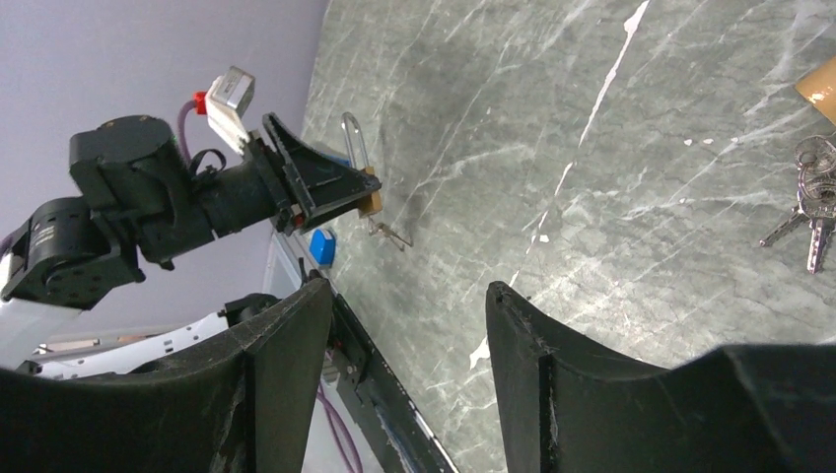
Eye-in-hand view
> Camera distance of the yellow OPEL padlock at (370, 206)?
In this image, the depth of the yellow OPEL padlock at (370, 206) is roughly 43.7 centimeters.
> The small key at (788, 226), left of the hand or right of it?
To grasp the small key at (788, 226), the jaws have to slide right.
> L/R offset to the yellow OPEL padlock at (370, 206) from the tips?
Measured sideways from the fingers, the position of the yellow OPEL padlock at (370, 206) is 5.2 centimeters to the left.
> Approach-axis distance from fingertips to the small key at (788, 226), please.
Projected onto the approach axis, the distance from the fingertips to the small key at (788, 226) comes to 6.6 centimeters.
